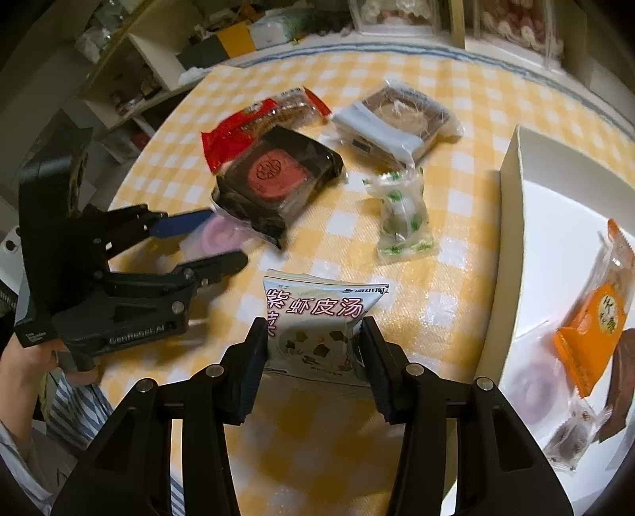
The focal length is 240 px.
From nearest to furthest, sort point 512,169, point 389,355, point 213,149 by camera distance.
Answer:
point 389,355, point 512,169, point 213,149

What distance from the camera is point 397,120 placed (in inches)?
5.74

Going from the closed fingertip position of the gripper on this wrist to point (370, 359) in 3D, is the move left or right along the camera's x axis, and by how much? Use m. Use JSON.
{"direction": "right", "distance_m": 0.022}

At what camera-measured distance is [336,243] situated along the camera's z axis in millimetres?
161

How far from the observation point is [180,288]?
116 mm

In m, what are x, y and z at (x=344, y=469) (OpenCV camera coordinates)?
(0.019, 0.128, 0.109)

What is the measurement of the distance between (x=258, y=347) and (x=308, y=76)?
294mm

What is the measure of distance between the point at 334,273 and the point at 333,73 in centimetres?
23.7

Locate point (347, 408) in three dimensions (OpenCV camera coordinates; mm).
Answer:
(20, 87, 125)

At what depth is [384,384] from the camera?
0.233 ft

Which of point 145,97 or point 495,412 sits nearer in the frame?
point 495,412

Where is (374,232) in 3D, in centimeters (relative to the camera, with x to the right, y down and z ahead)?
(4.0, -1.8, 15.5)

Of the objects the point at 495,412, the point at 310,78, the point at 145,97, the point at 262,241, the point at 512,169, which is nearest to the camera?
the point at 495,412

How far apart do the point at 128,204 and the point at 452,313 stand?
34.3 centimetres

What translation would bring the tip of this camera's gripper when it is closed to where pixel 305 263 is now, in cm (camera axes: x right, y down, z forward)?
(-0.5, -3.4, 3.3)

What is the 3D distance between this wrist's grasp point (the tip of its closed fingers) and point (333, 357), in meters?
0.03

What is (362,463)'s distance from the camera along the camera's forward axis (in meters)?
0.11

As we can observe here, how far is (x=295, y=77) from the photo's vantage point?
244 millimetres

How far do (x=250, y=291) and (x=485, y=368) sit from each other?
154mm

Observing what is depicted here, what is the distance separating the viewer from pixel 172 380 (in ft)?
0.51

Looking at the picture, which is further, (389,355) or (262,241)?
(262,241)

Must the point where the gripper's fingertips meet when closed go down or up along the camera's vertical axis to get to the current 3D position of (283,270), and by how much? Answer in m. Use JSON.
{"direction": "up", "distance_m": 0.030}

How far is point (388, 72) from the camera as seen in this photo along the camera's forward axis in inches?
7.98

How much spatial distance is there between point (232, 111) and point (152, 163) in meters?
0.12

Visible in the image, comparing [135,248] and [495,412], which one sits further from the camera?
[135,248]

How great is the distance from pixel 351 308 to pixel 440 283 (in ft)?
0.21

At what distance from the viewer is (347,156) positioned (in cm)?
18.1
